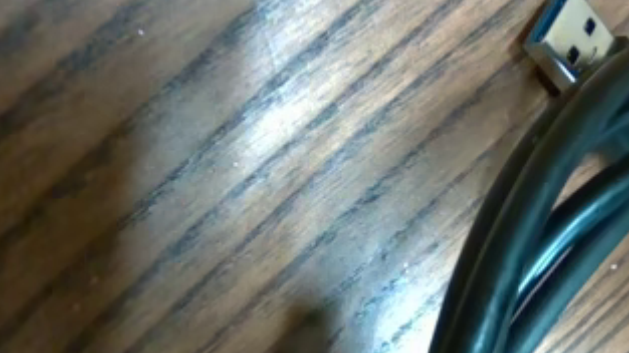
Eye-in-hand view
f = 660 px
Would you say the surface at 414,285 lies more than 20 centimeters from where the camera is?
no
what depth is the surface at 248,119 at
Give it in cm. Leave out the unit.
9.1
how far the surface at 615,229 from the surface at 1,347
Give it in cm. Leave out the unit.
8.4
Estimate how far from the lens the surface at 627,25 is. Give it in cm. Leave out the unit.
10.8
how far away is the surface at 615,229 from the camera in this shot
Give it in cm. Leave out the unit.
9.1
